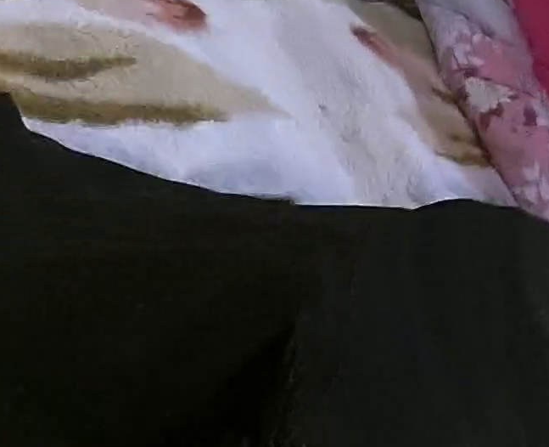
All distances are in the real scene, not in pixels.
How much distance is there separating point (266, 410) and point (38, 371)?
0.064 metres

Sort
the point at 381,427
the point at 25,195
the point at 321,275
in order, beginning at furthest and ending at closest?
1. the point at 321,275
2. the point at 381,427
3. the point at 25,195

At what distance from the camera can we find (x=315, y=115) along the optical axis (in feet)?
0.980

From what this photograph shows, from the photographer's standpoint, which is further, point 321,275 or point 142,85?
point 142,85

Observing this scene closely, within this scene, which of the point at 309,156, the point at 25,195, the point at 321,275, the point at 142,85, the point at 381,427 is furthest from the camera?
the point at 309,156

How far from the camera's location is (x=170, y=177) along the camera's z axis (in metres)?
0.201

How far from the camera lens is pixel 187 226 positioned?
168 mm

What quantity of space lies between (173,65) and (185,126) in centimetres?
3.6

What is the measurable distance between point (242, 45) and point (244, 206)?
0.478 feet

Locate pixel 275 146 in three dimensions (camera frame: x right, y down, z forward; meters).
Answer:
(0.000, -0.037, 0.246)

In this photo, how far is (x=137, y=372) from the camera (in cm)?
13.1

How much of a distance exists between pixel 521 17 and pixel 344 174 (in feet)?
1.010

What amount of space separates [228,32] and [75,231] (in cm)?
19.7

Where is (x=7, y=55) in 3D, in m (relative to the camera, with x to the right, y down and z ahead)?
(-0.110, -0.074, 0.191)

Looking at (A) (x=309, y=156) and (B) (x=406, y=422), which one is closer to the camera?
(B) (x=406, y=422)

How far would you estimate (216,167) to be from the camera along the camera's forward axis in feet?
0.706

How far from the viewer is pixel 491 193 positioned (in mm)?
365

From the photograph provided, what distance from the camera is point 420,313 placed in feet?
0.671

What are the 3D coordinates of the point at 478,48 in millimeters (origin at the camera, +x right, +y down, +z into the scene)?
(192, -171, 449)

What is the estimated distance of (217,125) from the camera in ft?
0.745

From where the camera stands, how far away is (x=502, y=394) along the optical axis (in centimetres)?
20.2

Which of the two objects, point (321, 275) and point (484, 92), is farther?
point (484, 92)

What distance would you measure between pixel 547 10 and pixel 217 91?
1.101ft
